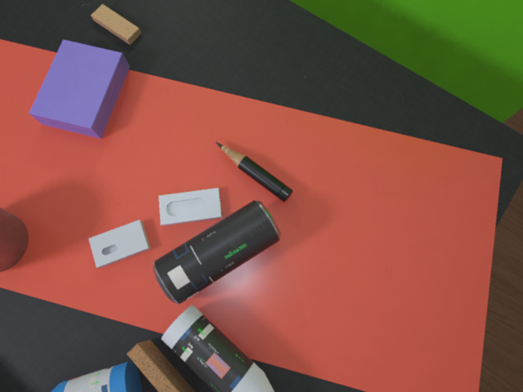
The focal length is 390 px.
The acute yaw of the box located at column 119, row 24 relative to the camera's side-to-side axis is 36°.
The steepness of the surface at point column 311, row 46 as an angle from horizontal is 0°.
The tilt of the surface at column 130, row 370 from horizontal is 90°.
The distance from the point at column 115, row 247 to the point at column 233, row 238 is 0.15 m.
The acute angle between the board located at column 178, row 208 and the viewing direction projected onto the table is 82°.
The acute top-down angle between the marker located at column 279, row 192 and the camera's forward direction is 52°.
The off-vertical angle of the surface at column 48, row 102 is 90°.
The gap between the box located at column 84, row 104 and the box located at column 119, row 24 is 0.03 m.
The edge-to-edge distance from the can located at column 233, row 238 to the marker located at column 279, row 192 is 0.02 m.
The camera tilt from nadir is 16°.
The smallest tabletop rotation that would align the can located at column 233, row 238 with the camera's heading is 57°.
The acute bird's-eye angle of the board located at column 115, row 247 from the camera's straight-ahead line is 69°.
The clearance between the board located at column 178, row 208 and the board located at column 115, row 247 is 0.02 m.
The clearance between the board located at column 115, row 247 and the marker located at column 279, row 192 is 0.13 m.
